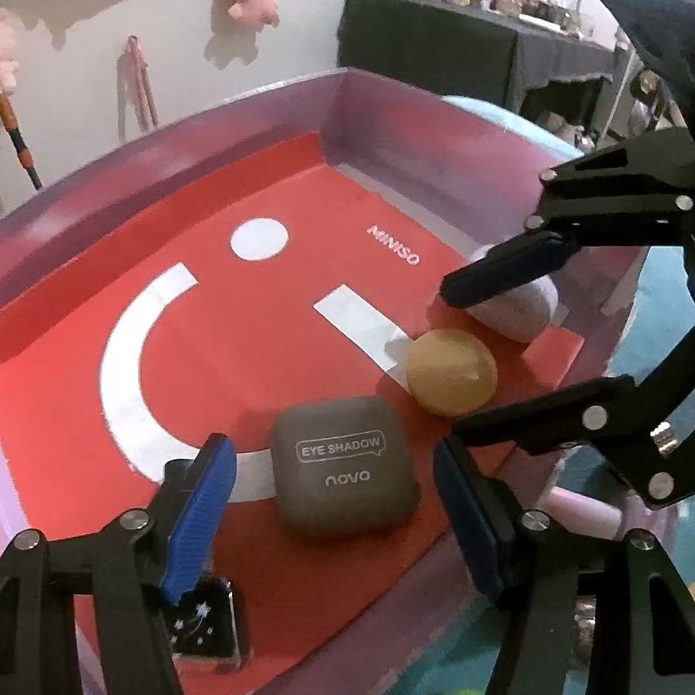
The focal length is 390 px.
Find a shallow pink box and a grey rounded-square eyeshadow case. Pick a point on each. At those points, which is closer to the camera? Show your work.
Shallow pink box: at (146, 147), depth: about 17.1 cm
Grey rounded-square eyeshadow case: at (342, 467), depth: about 12.4 cm
Compare the depths: 12.4 < 17.1
Closer: grey rounded-square eyeshadow case
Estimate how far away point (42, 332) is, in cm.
17.2
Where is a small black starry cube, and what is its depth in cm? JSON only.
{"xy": [209, 629], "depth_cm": 8.9}
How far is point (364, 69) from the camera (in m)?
1.160
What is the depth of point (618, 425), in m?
0.085
